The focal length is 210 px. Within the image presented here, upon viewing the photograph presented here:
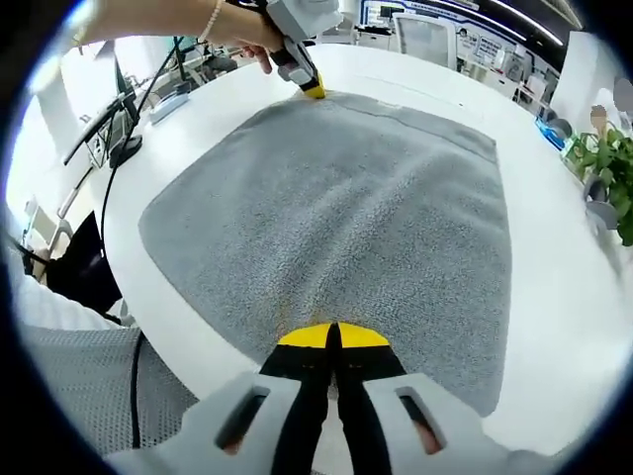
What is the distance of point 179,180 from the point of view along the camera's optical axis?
0.19 metres

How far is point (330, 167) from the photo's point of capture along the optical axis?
19.1 centimetres

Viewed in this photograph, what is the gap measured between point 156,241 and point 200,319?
0.313 feet

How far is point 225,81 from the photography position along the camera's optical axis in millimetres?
423

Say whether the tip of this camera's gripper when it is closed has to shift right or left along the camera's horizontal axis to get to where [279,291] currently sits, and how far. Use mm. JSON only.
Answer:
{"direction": "left", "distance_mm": 42}

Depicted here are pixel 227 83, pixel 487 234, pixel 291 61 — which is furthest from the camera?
pixel 227 83

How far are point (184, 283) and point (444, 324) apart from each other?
19.3cm

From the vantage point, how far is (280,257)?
0.14 metres

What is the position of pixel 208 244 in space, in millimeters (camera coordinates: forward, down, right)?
(150, 11, -96)

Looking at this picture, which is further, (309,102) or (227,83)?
(227,83)

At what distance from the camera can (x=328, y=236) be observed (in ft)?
0.50

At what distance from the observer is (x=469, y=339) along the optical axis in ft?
0.35

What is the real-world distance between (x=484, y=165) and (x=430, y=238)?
0.17 meters

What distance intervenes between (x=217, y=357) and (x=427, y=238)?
0.18m

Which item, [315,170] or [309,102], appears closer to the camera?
[315,170]

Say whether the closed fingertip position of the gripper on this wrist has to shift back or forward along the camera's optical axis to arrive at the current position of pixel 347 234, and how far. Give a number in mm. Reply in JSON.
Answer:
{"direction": "forward", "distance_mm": 25}

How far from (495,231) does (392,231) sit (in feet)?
0.36

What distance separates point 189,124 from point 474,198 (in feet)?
1.45

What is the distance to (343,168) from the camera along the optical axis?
0.19m

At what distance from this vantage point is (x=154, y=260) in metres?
0.14

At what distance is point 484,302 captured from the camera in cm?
12.1

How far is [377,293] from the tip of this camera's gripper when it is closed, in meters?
0.03

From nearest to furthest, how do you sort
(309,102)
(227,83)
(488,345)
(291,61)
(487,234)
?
(488,345) < (487,234) < (291,61) < (309,102) < (227,83)

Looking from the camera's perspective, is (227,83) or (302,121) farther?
(227,83)

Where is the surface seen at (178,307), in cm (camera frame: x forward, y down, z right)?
(12.3, 5.8, -11.4)

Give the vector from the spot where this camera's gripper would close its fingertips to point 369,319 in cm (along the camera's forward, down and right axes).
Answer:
(-0.7, -0.1, 1.5)

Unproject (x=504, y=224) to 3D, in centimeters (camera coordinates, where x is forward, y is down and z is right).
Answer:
(15.9, -0.8, 18.4)
